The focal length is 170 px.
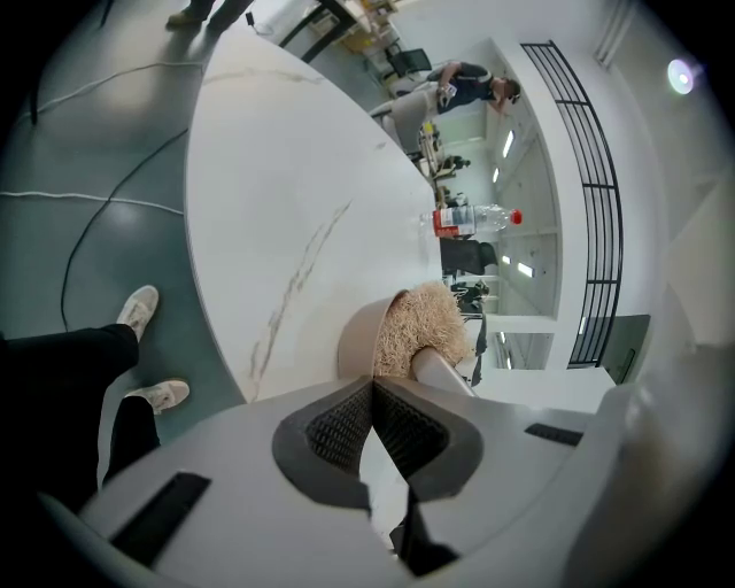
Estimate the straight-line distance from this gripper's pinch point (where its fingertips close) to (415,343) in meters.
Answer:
0.031

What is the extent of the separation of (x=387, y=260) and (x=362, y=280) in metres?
0.071

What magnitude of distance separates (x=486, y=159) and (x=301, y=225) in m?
6.970

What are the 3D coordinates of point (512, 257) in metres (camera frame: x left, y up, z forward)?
(-4.220, 0.999, 4.233)

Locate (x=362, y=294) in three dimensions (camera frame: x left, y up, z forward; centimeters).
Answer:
(0.8, -0.3, 18.0)

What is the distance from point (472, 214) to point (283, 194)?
14.11 inches

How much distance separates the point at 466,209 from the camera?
1.049 feet

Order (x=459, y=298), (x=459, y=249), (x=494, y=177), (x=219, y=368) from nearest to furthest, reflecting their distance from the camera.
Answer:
(x=219, y=368) < (x=459, y=249) < (x=459, y=298) < (x=494, y=177)

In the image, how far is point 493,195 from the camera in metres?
4.767

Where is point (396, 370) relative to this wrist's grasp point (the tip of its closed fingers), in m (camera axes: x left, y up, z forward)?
(-0.012, -0.004, 0.008)

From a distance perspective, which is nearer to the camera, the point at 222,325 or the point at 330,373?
the point at 222,325

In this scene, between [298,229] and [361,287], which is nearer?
[298,229]

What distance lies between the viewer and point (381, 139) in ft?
0.752

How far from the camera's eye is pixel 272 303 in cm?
9.7

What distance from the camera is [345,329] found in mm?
153

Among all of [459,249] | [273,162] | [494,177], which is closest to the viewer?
[273,162]

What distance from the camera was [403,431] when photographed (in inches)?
2.84

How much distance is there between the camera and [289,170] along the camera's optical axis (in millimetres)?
103

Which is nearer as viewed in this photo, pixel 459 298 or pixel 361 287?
pixel 361 287

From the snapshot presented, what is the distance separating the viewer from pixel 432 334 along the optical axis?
0.117 meters

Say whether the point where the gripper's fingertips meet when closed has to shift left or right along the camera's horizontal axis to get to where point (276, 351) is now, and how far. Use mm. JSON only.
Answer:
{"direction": "left", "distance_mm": 66}

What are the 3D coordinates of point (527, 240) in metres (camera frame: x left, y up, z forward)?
(-3.855, 1.248, 3.283)

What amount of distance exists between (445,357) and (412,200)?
34.8 cm

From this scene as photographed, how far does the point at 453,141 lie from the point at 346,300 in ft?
22.859

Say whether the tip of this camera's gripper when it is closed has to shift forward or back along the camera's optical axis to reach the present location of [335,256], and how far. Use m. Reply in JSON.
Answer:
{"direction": "forward", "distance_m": 0.037}

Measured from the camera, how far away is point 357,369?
0.432ft

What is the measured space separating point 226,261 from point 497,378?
353.5 cm
